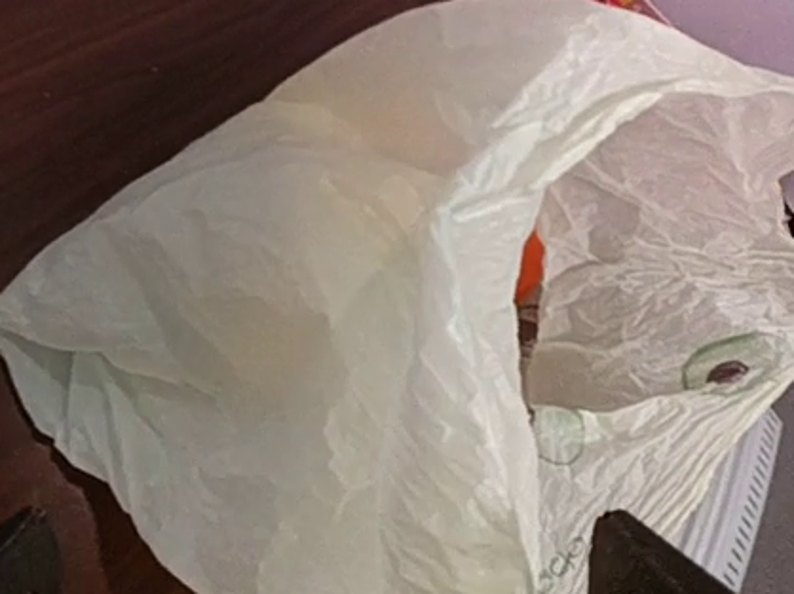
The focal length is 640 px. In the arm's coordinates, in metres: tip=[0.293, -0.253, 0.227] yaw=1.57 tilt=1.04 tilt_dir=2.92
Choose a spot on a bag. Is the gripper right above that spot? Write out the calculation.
Bag: at (202, 361)
Where the gripper would land: (163, 571)
Offset right in the image: about -0.005 m, after correcting for the viewing angle (in raw pixels, the point is right of the landing spot)
Offset up in the image: about 0.071 m
Image right, in the arm's axes = (cos(yaw), sin(yaw)) = (cos(1.57), sin(1.57)) = (0.001, 1.000)
Image up, in the arm's axes = (-sin(yaw), cos(yaw)) = (-1.000, 0.001)
Move = offset right * image right + offset up * image up = -0.005 * (0.001, 1.000) + 0.071 * (-1.000, 0.001) = (-0.071, -0.005) m
New position = tip + move = (0.293, -0.253) + (-0.071, -0.005) = (0.222, -0.258) m
Length of the move = sqrt((-0.071)^2 + (-0.005)^2) = 0.071 m
Lined up (within 0.02 m)? 0.071 >= 0.02, so no
